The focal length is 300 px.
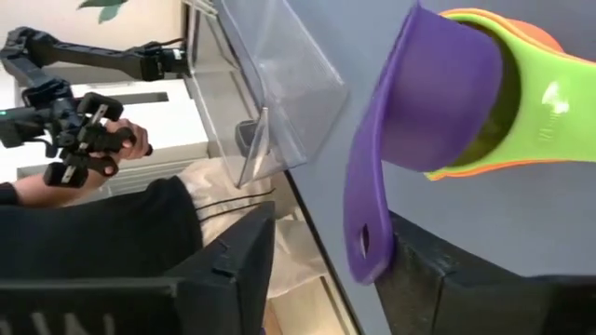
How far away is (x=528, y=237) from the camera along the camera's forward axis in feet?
0.615

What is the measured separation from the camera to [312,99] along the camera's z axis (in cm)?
36.5

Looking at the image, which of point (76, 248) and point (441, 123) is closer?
point (441, 123)

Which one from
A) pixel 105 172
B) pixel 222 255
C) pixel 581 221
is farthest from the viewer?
pixel 105 172

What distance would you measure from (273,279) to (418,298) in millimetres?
614

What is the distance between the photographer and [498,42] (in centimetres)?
12.5

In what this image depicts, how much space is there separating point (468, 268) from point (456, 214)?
0.188 meters

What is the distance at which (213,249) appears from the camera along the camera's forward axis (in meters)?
0.070

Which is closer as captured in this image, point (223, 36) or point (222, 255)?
point (222, 255)

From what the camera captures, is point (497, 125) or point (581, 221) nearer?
point (497, 125)

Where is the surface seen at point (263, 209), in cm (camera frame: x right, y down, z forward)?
(-1.1, 1.3, 9.8)

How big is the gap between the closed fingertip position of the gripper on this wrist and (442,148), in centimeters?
5.9

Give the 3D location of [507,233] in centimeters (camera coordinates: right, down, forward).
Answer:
(13.9, 4.3, 19.8)

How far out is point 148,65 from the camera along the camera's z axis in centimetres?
78.4

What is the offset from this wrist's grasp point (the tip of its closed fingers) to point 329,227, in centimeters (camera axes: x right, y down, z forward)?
(3.1, 5.8, 28.4)

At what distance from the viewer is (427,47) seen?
0.111m

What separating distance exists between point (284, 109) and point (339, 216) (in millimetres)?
171

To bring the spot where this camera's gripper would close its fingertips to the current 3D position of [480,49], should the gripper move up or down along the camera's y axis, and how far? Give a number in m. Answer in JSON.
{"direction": "up", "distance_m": 0.064}

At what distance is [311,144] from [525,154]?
0.278 m

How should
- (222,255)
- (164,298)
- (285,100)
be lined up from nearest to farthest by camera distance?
(164,298)
(222,255)
(285,100)

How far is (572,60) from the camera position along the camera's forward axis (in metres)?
0.111

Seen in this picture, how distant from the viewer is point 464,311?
2.13 inches

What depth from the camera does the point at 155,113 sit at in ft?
7.916

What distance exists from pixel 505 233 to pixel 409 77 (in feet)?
0.498

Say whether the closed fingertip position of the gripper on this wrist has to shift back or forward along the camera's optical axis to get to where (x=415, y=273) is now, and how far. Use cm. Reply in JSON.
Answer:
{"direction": "back", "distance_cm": 3.9}

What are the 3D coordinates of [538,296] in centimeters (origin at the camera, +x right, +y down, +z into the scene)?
(3.2, 1.7, 4.0)

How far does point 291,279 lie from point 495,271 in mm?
634
